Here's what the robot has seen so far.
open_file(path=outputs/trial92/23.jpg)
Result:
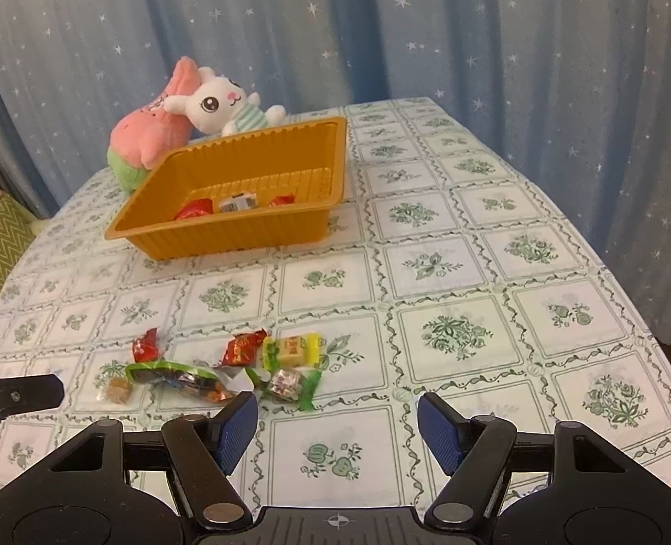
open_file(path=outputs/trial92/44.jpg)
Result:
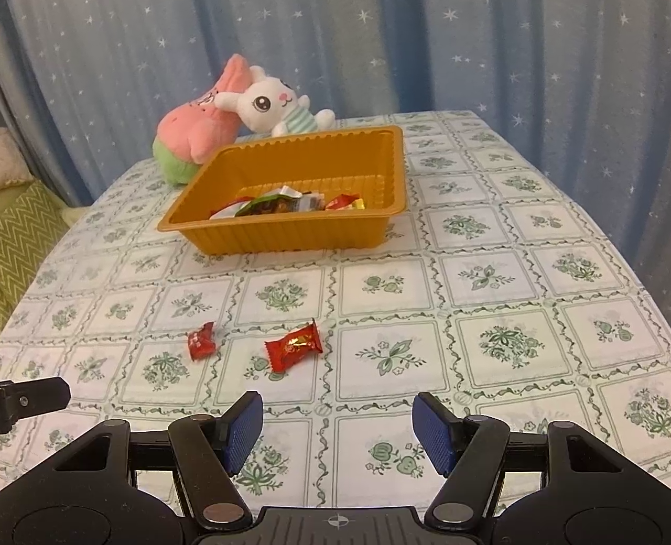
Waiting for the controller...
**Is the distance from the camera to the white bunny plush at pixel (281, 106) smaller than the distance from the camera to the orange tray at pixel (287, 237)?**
nope

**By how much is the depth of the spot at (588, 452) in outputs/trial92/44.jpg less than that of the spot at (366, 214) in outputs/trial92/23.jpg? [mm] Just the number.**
364

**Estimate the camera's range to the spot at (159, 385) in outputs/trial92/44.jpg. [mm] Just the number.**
309

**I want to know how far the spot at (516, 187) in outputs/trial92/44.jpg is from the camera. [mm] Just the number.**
467

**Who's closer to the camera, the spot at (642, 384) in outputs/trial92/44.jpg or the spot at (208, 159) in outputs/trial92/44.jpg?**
spot at (642, 384) in outputs/trial92/44.jpg

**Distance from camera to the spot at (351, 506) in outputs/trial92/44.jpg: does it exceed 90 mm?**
yep

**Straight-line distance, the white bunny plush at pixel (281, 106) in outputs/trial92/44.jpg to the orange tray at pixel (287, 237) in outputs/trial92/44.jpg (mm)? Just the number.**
303

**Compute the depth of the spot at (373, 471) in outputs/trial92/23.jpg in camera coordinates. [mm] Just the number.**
215

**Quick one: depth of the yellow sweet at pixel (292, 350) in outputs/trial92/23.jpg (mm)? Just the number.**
288

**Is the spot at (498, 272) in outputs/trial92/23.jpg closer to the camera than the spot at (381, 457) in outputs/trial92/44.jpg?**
nope

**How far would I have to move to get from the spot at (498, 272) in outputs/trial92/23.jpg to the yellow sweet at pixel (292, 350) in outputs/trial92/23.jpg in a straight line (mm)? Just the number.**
191

